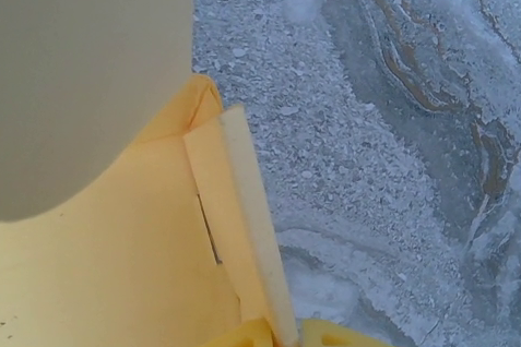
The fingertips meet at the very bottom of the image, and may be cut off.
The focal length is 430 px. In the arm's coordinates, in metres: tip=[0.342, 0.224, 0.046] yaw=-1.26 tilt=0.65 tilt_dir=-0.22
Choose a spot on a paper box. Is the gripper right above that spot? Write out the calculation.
Paper box: pixel (251, 213)
Spot straight below the gripper: (248, 314)
Error right in the image ≈ -0.013 m
Error up in the image ≈ 0.027 m
Image right, in the arm's axes = (cos(yaw), sin(yaw)) = (cos(-1.26), sin(-1.26)) = (0.306, -0.952)
Image up, in the arm's axes = (-sin(yaw), cos(yaw)) = (0.952, 0.306)
Move = error right × image right + error up × image up = -0.013 × (0.306, -0.952) + 0.027 × (0.952, 0.306) = (0.022, 0.021) m
Goal = tip + move = (0.342, 0.224) + (0.022, 0.021) = (0.364, 0.245) m
Distance to move = √(0.022² + 0.021²) = 0.030 m
Lined up (within 0.02 m)? 0.030 ≥ 0.02, so no
